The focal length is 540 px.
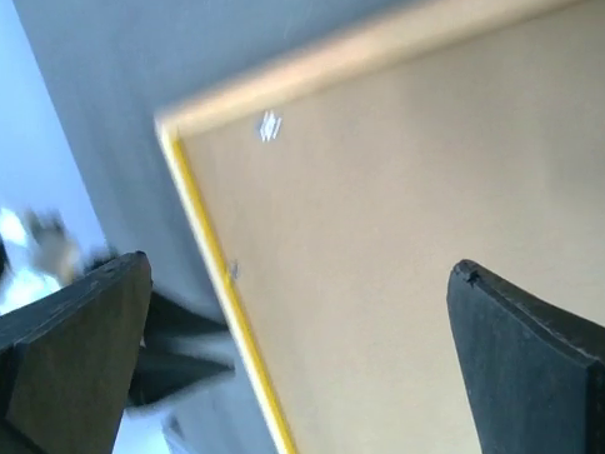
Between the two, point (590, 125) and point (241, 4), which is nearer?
point (590, 125)

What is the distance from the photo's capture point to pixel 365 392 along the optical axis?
334 mm

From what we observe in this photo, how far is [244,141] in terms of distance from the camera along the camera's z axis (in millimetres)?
330

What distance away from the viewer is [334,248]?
11.86 inches

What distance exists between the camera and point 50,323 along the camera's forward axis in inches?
3.78

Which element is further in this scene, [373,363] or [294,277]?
[294,277]

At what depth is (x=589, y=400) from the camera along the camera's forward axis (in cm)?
7.7

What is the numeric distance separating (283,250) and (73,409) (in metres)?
0.243

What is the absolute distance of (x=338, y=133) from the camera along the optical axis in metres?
0.262

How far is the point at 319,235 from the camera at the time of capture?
0.307 meters

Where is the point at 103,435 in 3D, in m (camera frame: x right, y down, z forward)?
(-0.043, 0.045, 0.119)

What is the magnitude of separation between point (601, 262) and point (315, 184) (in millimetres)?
148

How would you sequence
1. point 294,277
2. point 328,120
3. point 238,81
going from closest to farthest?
point 328,120 < point 238,81 < point 294,277

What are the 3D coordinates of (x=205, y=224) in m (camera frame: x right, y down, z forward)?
(-0.073, -0.002, 0.410)

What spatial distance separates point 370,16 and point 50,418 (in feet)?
0.611

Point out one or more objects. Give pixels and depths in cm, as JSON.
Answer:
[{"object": "board", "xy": [534, 174], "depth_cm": 19.0}]

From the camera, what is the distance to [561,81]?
170 millimetres

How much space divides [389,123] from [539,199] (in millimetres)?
72
